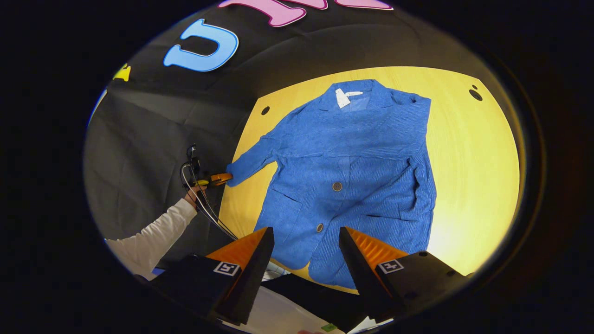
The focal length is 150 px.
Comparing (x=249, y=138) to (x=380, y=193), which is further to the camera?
(x=249, y=138)

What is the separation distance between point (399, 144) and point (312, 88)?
0.41 meters

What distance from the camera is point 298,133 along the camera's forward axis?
451 millimetres

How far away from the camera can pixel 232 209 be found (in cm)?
58.0

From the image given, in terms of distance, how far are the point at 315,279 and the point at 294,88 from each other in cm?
76.5

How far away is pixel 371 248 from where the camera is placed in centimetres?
9.3

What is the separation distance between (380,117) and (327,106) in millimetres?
179

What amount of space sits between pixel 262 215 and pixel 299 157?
0.785 feet

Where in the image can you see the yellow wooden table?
(468, 163)

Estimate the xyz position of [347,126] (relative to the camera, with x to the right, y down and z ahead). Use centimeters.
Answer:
(12.7, -12.8, 34.9)

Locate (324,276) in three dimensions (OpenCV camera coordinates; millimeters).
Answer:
(61, 282, 262)

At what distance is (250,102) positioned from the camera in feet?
2.44

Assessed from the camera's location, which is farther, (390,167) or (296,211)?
(296,211)

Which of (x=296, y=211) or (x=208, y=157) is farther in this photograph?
(x=208, y=157)

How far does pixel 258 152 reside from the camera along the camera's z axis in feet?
1.81

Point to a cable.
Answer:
(204, 208)

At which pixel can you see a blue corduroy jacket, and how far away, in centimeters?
[348, 171], 32.0 centimeters

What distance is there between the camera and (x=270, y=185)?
1.518 feet

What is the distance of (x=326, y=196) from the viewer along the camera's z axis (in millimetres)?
336

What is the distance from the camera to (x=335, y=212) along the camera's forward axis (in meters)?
0.30
